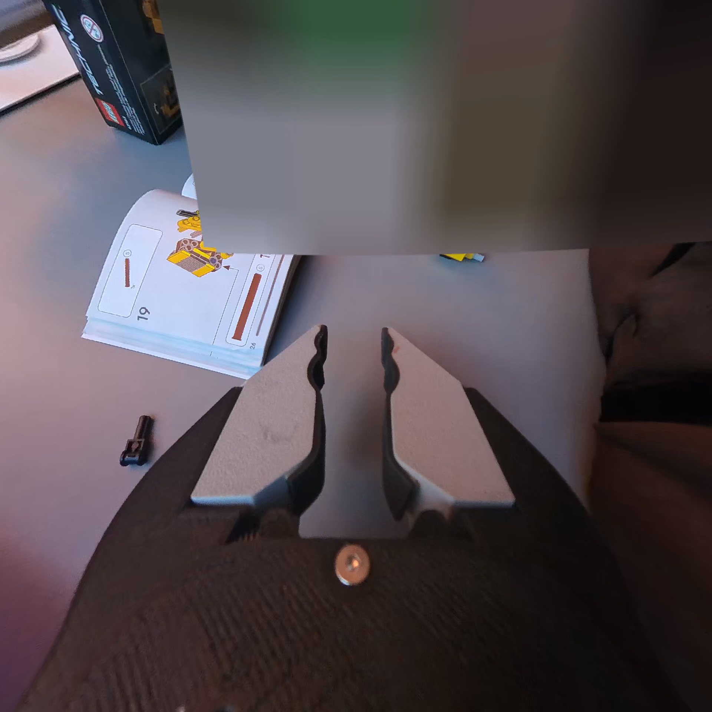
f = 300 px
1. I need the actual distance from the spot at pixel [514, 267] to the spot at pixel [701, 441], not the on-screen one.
approx. 14.9 centimetres
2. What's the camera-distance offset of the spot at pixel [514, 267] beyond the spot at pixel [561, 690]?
approx. 19.5 centimetres
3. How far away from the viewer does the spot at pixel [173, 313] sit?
approx. 16.5 centimetres
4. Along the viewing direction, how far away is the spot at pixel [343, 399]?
approx. 17.0 centimetres
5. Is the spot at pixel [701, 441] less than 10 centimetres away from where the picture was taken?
no
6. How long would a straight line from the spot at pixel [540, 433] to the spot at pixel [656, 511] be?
approx. 5.7 centimetres
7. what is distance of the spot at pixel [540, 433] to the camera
approx. 17.6 centimetres
